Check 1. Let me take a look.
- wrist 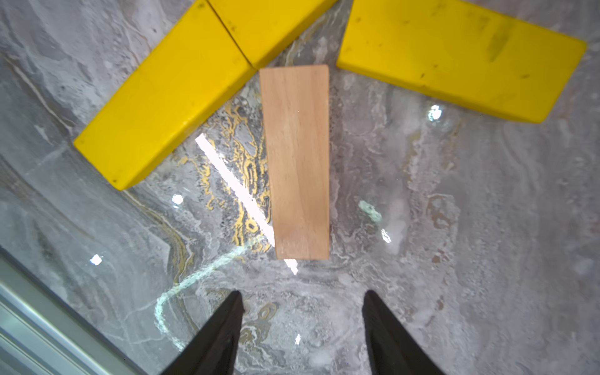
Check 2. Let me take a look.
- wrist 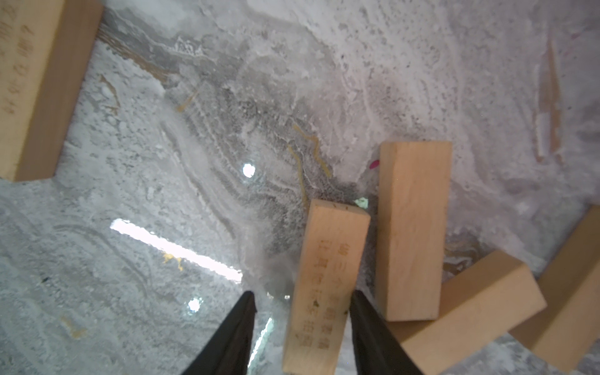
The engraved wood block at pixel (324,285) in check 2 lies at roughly 4in from the camera.
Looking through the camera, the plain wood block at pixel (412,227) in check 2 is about 4in away.
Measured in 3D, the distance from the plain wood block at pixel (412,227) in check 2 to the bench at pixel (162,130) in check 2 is 5in.
